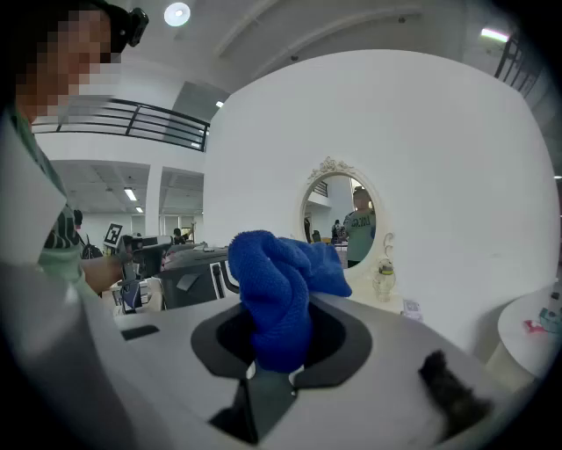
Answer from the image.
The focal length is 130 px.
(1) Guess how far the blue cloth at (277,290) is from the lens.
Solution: 6.9 cm
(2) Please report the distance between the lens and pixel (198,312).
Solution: 6.1 cm
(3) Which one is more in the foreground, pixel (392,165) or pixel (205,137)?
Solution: pixel (392,165)
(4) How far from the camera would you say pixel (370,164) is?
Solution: 60.1 cm
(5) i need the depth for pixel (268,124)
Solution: 111.4 cm
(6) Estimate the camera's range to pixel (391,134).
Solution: 51.7 cm
